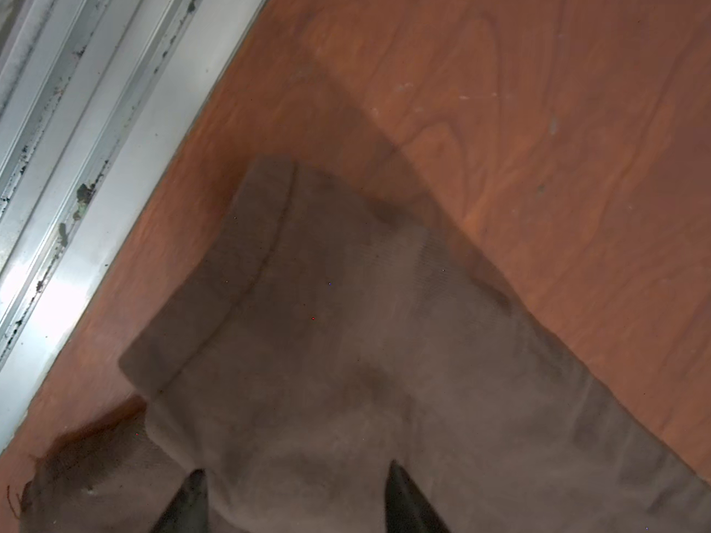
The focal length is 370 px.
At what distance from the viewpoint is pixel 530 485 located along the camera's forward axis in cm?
24.8

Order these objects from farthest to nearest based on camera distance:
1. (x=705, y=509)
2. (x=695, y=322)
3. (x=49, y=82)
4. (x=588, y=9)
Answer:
(x=705, y=509) → (x=695, y=322) → (x=588, y=9) → (x=49, y=82)

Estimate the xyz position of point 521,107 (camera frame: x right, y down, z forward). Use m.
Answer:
(0.073, -0.068, 0.181)

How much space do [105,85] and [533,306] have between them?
0.769 feet

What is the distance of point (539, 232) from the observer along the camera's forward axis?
0.202m

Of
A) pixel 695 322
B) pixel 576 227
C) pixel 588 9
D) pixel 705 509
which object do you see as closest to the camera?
pixel 588 9

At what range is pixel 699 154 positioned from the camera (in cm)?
21.6

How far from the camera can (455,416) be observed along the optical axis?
0.205m

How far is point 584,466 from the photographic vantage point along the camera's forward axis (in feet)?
0.845

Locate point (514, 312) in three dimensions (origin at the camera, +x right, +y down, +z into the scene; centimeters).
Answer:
(8.1, 2.3, 20.9)

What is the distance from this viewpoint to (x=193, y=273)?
6.09 inches

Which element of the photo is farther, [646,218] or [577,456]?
[577,456]

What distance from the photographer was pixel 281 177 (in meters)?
0.157

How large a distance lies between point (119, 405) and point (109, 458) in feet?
0.073

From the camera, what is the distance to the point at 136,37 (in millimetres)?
146

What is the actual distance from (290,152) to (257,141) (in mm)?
15

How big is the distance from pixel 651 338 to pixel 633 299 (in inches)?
1.24

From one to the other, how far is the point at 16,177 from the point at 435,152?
0.625 feet

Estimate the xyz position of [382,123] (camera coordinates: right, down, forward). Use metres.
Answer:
(0.010, -0.058, 0.165)

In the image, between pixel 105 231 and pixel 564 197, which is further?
pixel 564 197

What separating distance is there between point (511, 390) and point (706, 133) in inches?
6.08

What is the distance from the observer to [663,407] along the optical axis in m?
0.265
